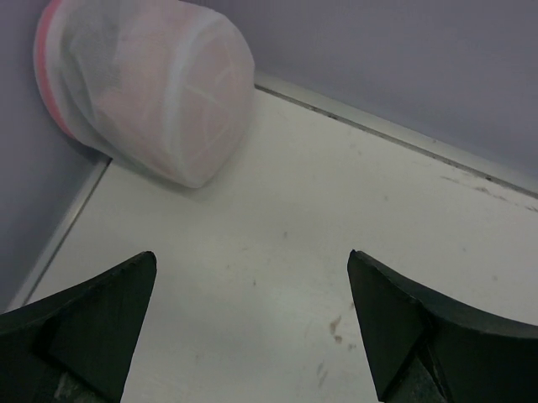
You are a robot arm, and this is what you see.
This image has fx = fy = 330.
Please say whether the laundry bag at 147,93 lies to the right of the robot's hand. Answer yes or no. no
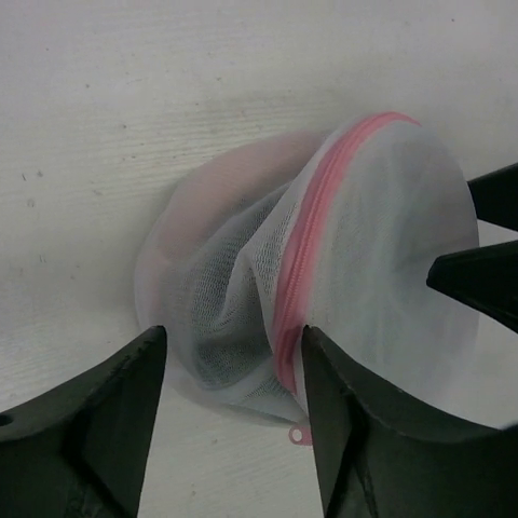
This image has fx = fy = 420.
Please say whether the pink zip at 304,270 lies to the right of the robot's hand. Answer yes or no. yes
